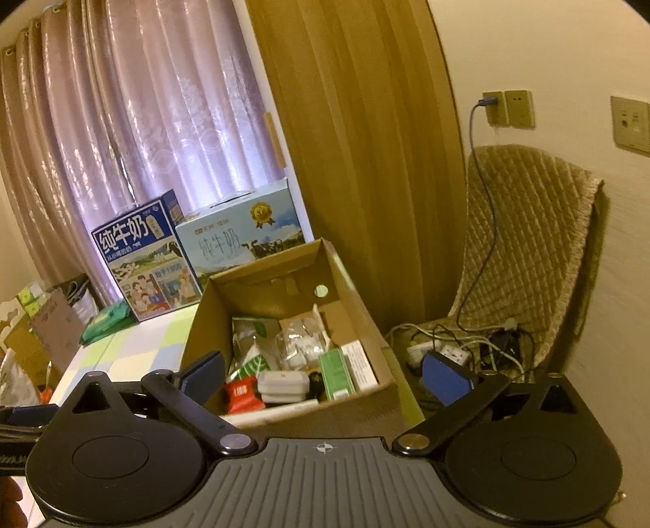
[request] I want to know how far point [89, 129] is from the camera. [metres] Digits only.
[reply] 1.142
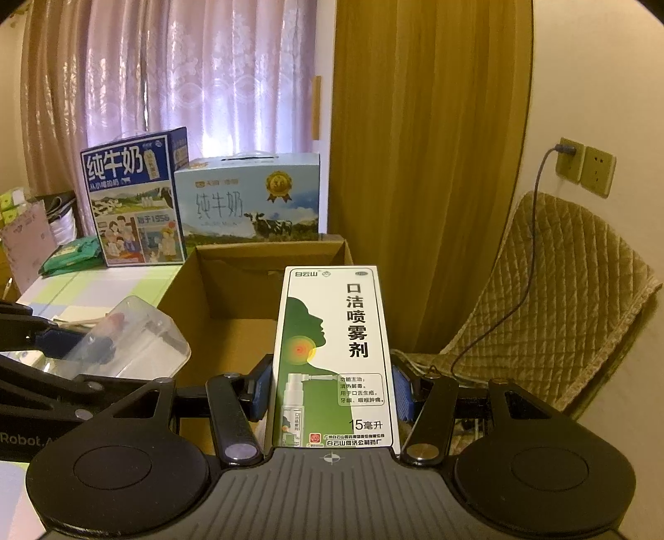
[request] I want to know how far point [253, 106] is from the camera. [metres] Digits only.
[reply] 1.233
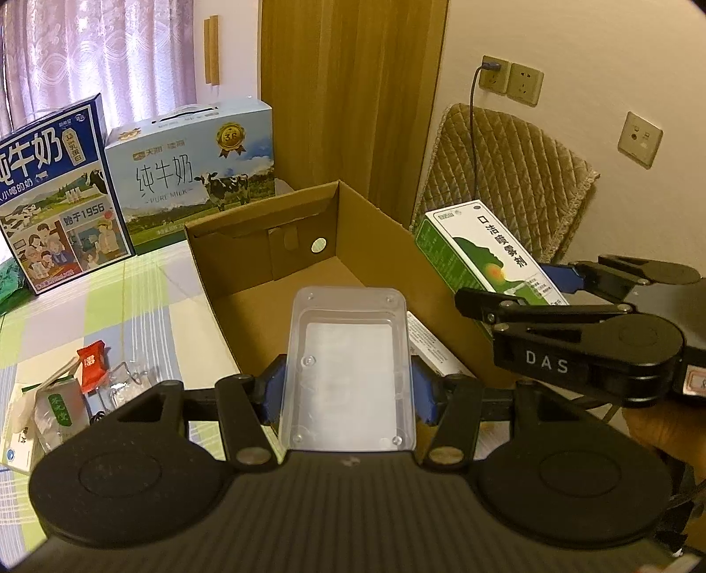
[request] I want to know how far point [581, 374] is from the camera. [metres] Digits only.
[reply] 0.097
